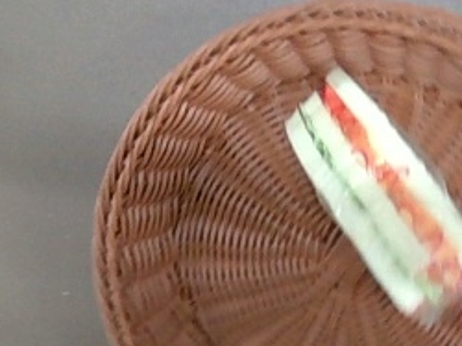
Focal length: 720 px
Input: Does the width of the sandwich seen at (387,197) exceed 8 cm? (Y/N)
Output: N
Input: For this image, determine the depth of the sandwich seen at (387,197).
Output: 34.6 cm
